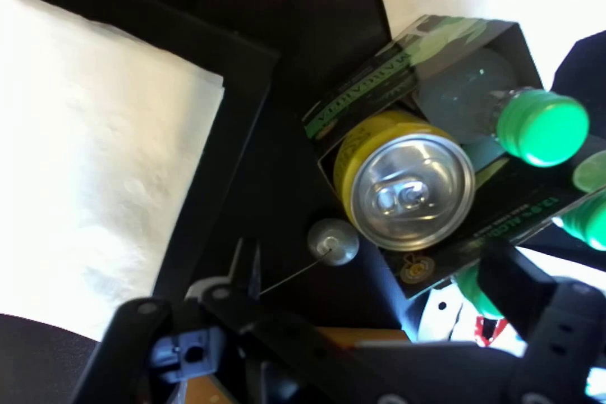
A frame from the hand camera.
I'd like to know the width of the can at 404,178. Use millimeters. Roughly 55 millimeters.
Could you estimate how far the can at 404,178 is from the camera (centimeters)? Roughly 17.7 centimeters.
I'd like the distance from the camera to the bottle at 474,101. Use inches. Roughly 8.1 inches.
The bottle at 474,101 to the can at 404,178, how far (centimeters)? Roughly 6.5 centimeters.
